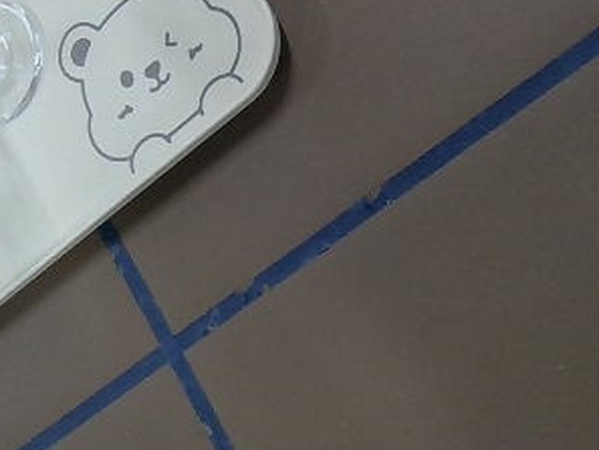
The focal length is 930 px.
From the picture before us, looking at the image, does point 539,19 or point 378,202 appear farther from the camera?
point 378,202

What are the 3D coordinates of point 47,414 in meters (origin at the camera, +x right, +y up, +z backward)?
(-0.136, -0.103, -0.505)

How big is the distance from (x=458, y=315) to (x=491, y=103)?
0.307ft

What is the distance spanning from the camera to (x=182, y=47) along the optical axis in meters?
0.472

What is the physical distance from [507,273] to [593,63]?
0.312 ft

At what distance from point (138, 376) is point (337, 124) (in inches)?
6.55

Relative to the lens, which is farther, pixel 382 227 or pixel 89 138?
pixel 89 138

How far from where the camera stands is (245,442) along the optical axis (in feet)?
1.484

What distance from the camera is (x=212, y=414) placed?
46.1 centimetres

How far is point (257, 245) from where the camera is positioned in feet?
1.486

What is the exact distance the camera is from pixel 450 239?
0.412m

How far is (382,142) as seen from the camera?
0.427 metres

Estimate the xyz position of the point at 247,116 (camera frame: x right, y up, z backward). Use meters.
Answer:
(-0.026, 0.054, -0.458)

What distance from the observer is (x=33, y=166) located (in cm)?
51.2

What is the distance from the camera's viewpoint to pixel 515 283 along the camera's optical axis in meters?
0.399

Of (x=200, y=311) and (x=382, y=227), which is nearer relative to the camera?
(x=382, y=227)

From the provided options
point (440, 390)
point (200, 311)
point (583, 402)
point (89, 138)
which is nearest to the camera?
point (583, 402)

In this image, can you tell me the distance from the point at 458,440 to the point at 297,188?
5.41 inches

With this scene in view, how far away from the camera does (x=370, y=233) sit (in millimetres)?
428

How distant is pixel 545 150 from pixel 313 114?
0.363ft

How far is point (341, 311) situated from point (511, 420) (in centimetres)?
9.0

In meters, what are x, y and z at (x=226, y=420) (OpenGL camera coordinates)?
(-0.036, -0.096, -0.457)

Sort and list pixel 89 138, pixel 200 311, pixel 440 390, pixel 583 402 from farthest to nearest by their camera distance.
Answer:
pixel 89 138 → pixel 200 311 → pixel 440 390 → pixel 583 402
